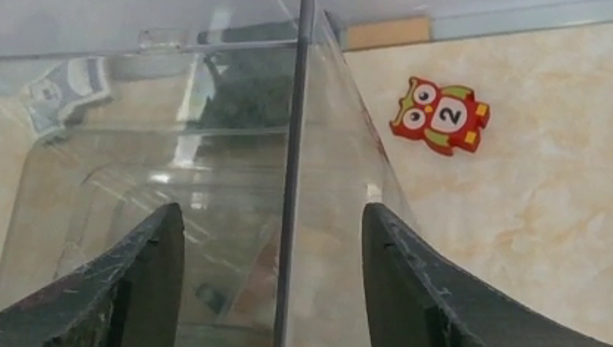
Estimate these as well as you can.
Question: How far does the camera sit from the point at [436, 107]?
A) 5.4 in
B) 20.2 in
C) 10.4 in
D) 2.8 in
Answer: B) 20.2 in

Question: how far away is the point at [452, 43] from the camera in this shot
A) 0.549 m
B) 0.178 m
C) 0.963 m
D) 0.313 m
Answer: A) 0.549 m

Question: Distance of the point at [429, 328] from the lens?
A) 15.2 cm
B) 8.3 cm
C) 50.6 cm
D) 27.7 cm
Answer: B) 8.3 cm

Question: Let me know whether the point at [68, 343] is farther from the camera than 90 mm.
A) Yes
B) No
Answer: B) No

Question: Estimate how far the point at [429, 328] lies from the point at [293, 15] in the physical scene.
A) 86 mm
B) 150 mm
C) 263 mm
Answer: B) 150 mm

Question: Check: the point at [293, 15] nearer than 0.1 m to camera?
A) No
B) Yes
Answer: A) No

